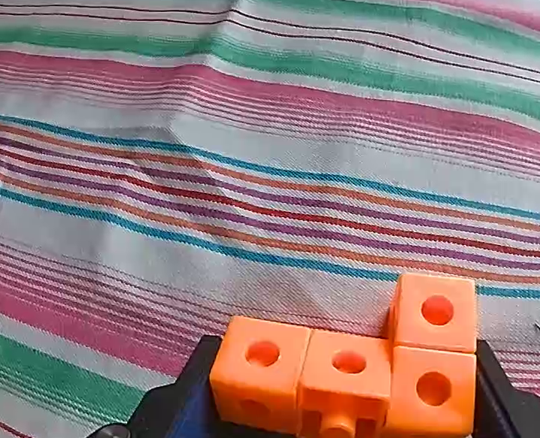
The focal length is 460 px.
The image puts point 383,327 at a depth of 12cm.
The z-distance from the camera to point 92,109 is 17cm.
Of point 86,128 and point 430,217, the camera is farther from point 86,128.
The image puts point 159,96 at a depth of 17cm.
Point 86,128 and the striped sheet near 354,120 sit about 10cm from each other.
